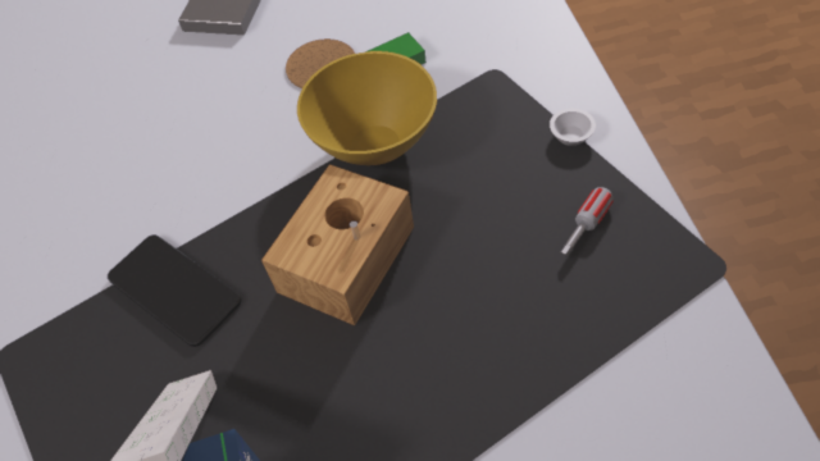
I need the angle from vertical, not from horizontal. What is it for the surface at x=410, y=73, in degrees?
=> Around 21 deg
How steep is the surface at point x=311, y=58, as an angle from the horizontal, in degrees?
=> Around 0 deg
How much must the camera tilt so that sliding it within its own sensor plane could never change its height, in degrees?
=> Around 35 deg
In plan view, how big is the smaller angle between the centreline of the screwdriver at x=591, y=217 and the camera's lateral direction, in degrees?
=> Around 55 deg
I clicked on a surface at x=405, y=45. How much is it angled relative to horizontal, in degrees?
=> Around 0 deg
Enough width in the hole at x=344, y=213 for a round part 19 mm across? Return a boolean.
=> True
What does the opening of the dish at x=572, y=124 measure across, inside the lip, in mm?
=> Around 42 mm
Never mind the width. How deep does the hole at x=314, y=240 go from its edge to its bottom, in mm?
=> Around 6 mm
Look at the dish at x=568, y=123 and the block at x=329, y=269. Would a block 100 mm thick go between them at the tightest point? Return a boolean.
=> True
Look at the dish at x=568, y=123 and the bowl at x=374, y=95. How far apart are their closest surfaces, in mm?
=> Around 137 mm
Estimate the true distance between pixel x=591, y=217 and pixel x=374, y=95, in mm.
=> Around 300 mm
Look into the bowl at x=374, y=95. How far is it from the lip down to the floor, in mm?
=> Around 73 mm
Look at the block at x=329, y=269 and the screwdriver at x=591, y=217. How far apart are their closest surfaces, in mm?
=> Around 160 mm
